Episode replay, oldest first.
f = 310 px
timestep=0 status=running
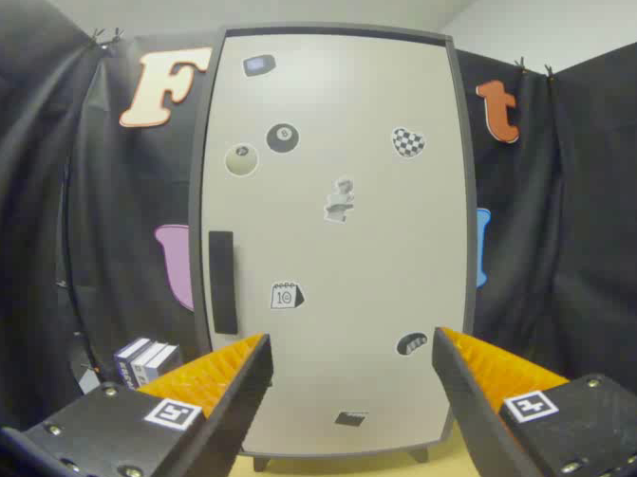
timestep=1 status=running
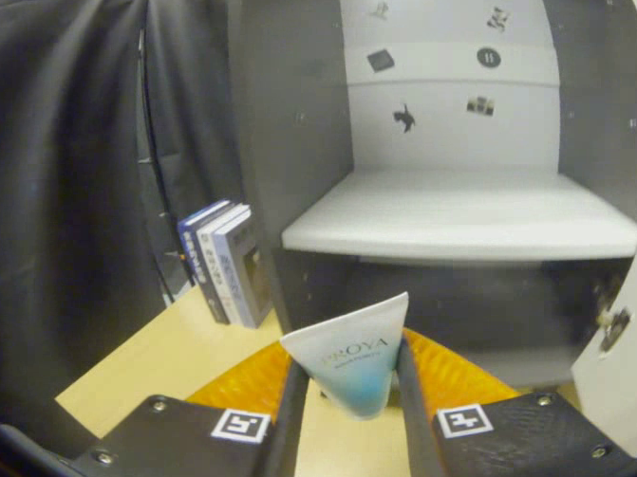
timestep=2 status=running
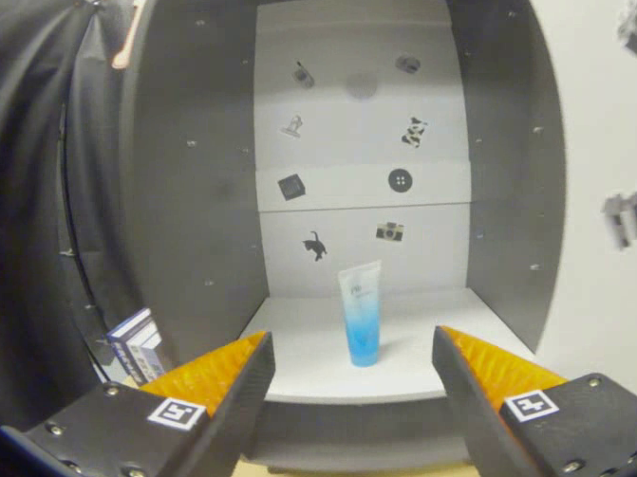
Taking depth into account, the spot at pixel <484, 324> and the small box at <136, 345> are 55.1 centimeters apart.
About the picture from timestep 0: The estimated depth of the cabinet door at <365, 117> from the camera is 38.1 centimeters.
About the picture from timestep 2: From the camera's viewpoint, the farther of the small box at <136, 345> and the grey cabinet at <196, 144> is the small box.
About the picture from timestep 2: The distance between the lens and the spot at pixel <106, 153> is 62.1 centimeters.
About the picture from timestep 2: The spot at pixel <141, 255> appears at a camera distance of 21.0 centimeters.
